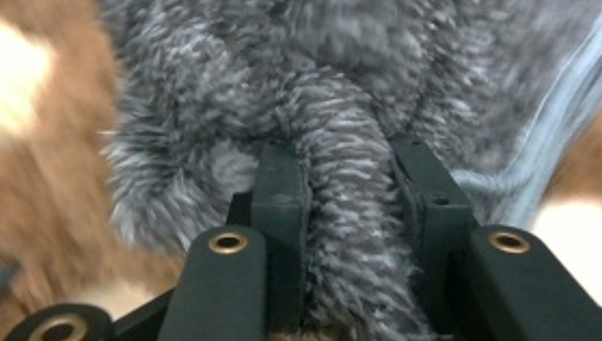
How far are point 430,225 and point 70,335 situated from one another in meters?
0.05

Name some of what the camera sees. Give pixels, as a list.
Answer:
- cloth [318, 9]

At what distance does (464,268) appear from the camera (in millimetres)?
72

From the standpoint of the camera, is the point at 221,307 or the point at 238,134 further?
the point at 238,134

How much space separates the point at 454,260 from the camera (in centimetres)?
7.7

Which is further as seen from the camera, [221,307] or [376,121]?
[376,121]

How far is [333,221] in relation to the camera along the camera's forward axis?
86mm

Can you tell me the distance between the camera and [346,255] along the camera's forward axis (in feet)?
0.27

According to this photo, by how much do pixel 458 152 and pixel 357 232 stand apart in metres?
0.04

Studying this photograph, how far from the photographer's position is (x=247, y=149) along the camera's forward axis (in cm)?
10.3

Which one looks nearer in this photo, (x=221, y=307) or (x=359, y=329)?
(x=221, y=307)

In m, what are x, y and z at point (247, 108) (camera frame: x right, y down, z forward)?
(-0.011, -0.013, 0.098)

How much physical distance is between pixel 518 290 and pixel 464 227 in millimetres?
17

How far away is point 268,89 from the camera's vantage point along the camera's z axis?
3.91 inches

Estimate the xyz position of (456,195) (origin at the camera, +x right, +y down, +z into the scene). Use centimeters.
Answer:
(2.6, 0.4, 7.9)

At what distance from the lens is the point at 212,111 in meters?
0.10

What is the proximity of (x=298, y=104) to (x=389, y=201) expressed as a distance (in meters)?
0.03

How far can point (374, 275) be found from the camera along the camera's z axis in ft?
0.26
